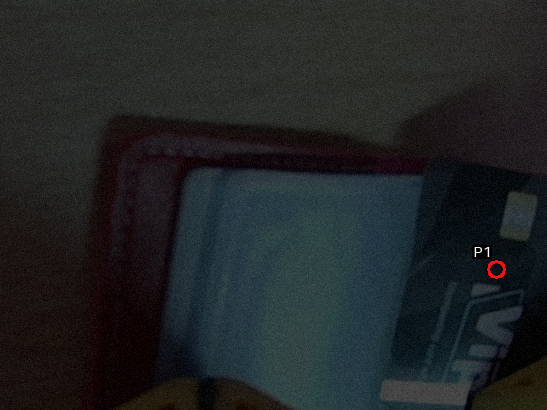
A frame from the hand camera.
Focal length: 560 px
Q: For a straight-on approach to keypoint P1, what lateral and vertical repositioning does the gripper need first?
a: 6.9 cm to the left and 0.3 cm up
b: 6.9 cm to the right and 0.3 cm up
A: b: 6.9 cm to the right and 0.3 cm up
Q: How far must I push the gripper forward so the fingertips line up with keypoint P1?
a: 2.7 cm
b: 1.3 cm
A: a: 2.7 cm
